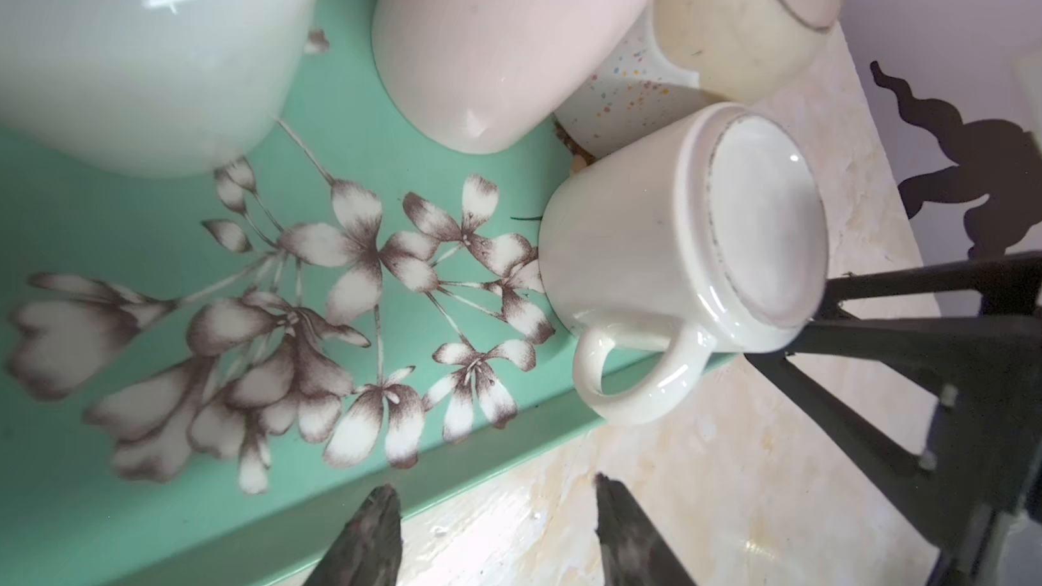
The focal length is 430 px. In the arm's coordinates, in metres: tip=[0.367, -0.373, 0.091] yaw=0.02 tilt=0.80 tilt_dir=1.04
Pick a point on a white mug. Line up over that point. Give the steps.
White mug: pixel (682, 234)
Going straight down, the gripper lands at: (399, 453)
Gap right in the picture ≈ 0.063 m
Gap up in the picture ≈ 0.067 m
Picture right, in the arm's axes = (cos(yaw), sin(yaw)) = (cos(0.02), sin(0.02)) = (1.000, 0.020)
Picture up, in the arm's axes = (-sin(yaw), cos(yaw)) = (-0.020, 1.000)
Move = gap right · picture right + gap up · picture up = 0.063 · (1.000, 0.020) + 0.067 · (-0.020, 1.000) = (0.062, 0.068) m
New position = tip + move = (0.367, -0.373) + (0.062, 0.068) = (0.429, -0.305) m
Length of the move = √(0.062² + 0.068²) = 0.092 m
Lined up before moving (within 0.02 m)? 0.092 ≥ 0.02, so no
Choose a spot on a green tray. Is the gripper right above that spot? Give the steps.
Green tray: pixel (43, 562)
Going straight down, the gripper lands at: (399, 453)
Gap right in the picture ≈ -0.094 m
Gap up in the picture ≈ -0.016 m
Picture right, in the arm's axes = (cos(yaw), sin(yaw)) = (cos(0.02), sin(0.02)) = (1.000, 0.020)
Picture up, in the arm's axes = (-sin(yaw), cos(yaw)) = (-0.020, 1.000)
Move = gap right · picture right + gap up · picture up = -0.094 · (1.000, 0.020) + (-0.016) · (-0.020, 1.000) = (-0.094, -0.018) m
New position = tip + move = (0.367, -0.373) + (-0.094, -0.018) = (0.273, -0.391) m
Length of the move = √((-0.094)² + (-0.018)²) = 0.096 m
Lined up (within 0.02 m)? 0.096 ≥ 0.02, so no
